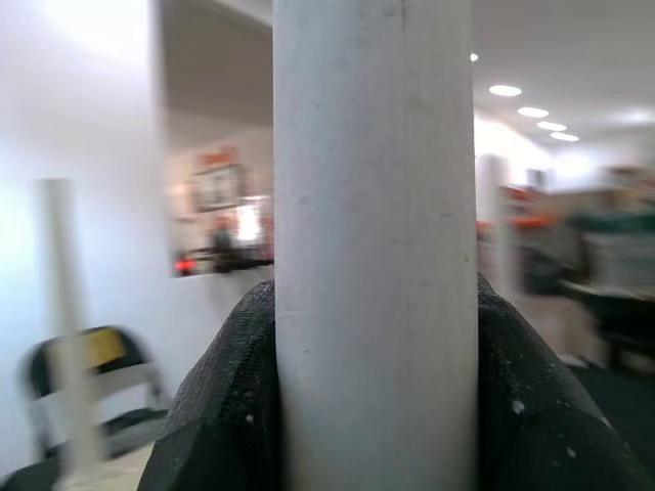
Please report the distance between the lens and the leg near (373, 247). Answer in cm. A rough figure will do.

About 6 cm from the camera.

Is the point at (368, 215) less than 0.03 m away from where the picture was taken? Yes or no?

no

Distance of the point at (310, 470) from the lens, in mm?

Around 62 mm.

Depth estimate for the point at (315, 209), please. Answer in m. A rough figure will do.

It's roughly 0.06 m from the lens.

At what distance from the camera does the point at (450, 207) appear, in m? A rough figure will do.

It's about 0.06 m away.

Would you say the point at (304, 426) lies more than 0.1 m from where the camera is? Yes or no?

no

